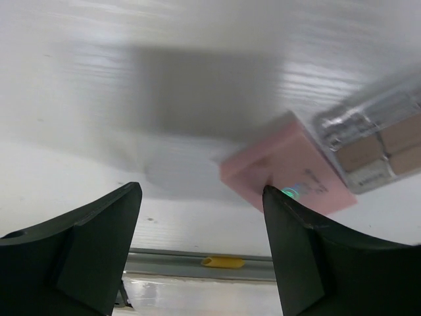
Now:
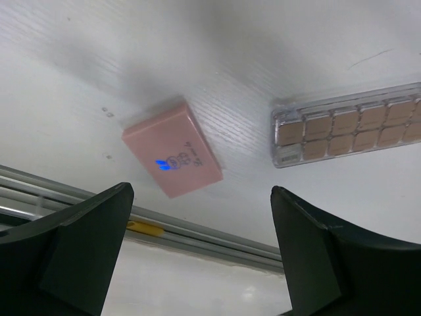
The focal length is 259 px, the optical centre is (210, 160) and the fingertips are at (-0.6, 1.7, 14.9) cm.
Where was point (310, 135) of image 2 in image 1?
[392, 146]
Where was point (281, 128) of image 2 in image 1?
[339, 152]
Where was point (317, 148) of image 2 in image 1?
[413, 157]
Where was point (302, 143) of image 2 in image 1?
[383, 159]
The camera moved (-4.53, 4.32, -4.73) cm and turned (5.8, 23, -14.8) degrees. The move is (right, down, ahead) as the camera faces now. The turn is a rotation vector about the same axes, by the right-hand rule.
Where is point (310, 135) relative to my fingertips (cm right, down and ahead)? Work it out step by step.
Same point in image 1: (392, 146)
Lens distortion: small
Corrected for the turn = (392, 146) rotated by (-5.8, -23, 14.8) degrees = (262, 200)
Shift in y = 200 − 135 = 65 px
Pixels from centre = 200 − 160 = 40 px
Depth = (focal length × move down − pixels from centre × move ahead) ÷ shift = (259 × 4.32 − 40 × (-4.73)) ÷ 65 = (1118.88 − (-189.2)) ÷ 65 = 1308.08 ÷ 65 = 20.1 cm
Right of the camera = (x − centre x) × depth ÷ focal length = (310 − 210) × 20.1 ÷ 259 = 7.8 cm
Down from the camera = (y − centre y) × depth ÷ focal length = (135 − 160) × 20.1 ÷ 259 = -1.9 cm
From the fingertips = (right, down, depth) − fingertips = (7.8, -1.9, 20.1) − (-0.6, 1.7, 14.9) = (8.4, -3.6, 5.2) cm
Is that point where the fingertips would close? no
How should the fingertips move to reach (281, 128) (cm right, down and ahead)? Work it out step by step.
Same point in image 1: (339, 152)
Lens distortion: small
Corrected for the turn = (339, 152) rotated by (-5.8, -23, 14.8) degrees = (222, 195)
Shift in y = 195 − 128 = 67 px
Pixels from centre = 195 − 160 = 35 px
Depth = (focal length × move down − pixels from centre × move ahead) ÷ shift = (259 × 4.32 − 35 × (-4.73)) ÷ 67 = (1118.88 − (-165.55)) ÷ 67 = 1284.43 ÷ 67 = 19.2 cm
Right of the camera = (x − centre x) × depth ÷ focal length = (281 − 210) × 19.2 ÷ 259 = 5.3 cm
Down from the camera = (y − centre y) × depth ÷ focal length = (128 − 160) × 19.2 ÷ 259 = -2.4 cm
From the fingertips = (right, down, depth) − fingertips = (5.3, -2.4, 19.2) − (-0.6, 1.7, 14.9) = (5.9, -4.1, 4.3) cm
Is that point where the fingertips would close? no
